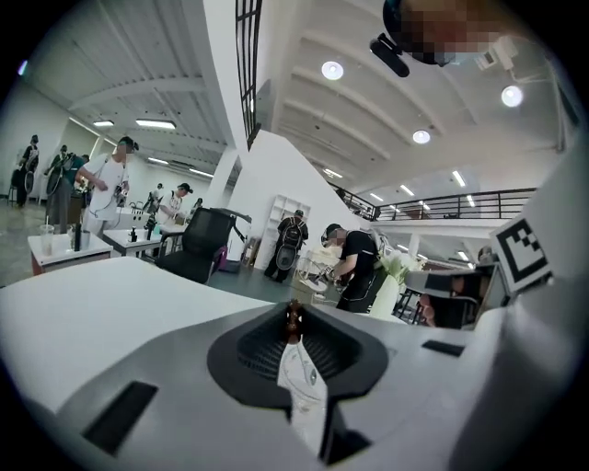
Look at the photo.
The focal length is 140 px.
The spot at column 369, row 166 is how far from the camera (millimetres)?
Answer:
7203mm.
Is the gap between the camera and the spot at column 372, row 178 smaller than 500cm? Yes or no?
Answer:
No.
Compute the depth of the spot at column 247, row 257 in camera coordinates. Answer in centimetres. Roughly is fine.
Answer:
311cm.
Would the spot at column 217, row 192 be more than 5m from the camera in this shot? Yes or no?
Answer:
No.
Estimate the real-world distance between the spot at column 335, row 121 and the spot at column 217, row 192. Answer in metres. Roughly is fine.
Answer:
5.95m.
